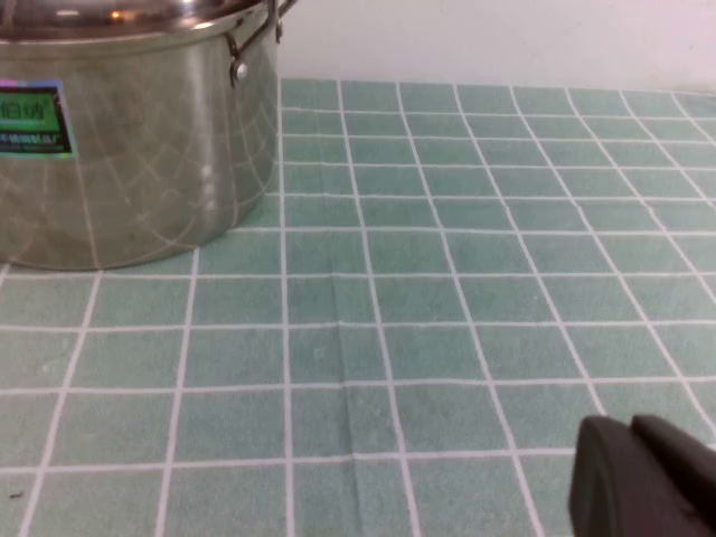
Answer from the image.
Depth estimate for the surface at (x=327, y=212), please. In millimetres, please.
~418 millimetres
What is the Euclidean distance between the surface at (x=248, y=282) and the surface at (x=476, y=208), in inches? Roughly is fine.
~6 inches
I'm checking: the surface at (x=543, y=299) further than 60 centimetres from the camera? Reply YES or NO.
NO
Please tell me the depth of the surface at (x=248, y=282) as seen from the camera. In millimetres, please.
~362 millimetres
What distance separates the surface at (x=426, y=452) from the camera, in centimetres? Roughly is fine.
~29 centimetres
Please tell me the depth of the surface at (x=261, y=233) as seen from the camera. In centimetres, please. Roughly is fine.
~40 centimetres
